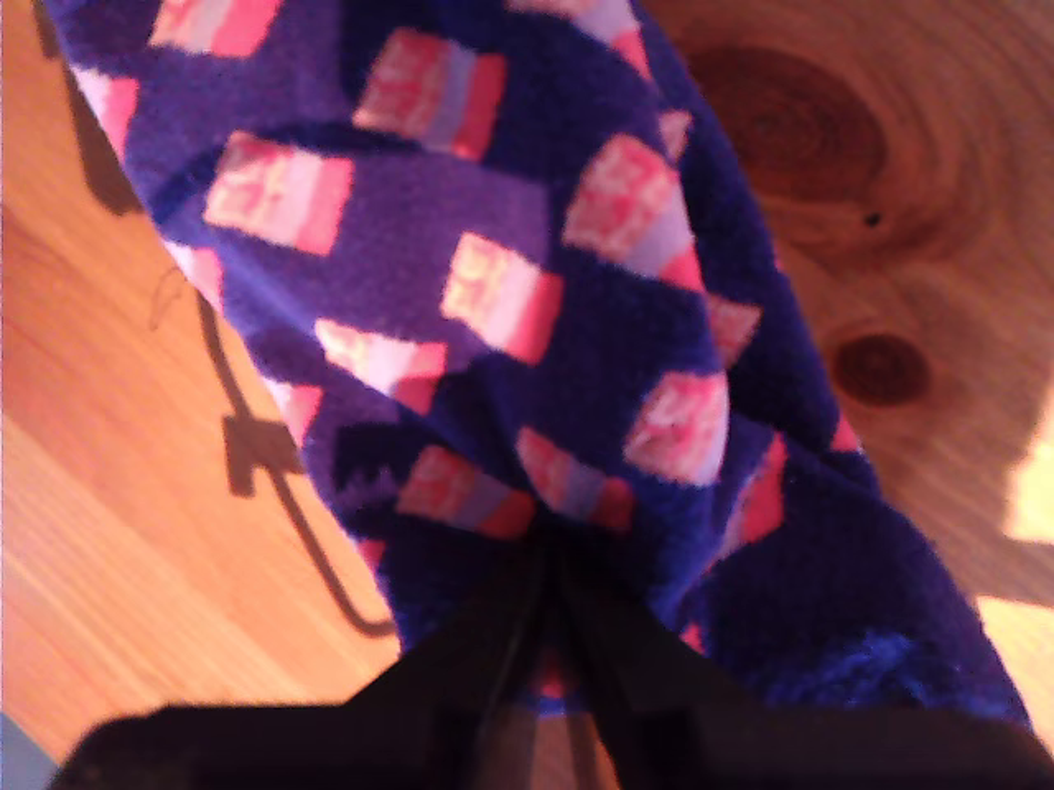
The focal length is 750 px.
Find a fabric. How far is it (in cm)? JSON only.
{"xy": [470, 221], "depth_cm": 10.1}
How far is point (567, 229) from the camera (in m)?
0.092
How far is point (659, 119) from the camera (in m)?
0.091
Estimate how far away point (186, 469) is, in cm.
16.8
